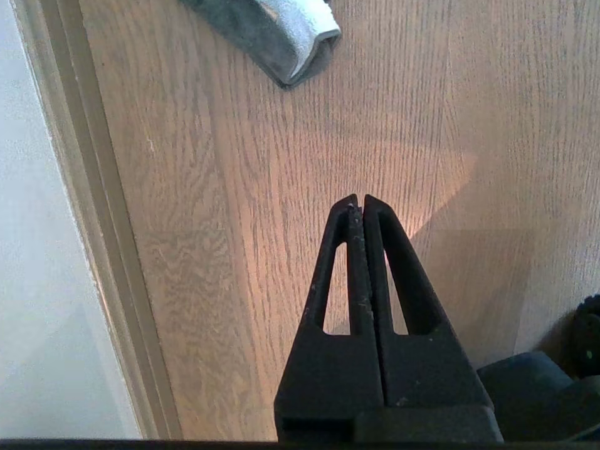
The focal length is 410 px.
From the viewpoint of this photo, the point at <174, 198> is 19.6 in away.
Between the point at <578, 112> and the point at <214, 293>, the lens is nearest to the point at <578, 112>.
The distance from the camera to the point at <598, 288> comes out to 19.9 in.
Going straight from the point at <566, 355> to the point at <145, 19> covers 25.8 in.
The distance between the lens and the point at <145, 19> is 16.6 in.
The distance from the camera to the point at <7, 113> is 13.7 in.
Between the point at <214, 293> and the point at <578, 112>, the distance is 19.0 in.
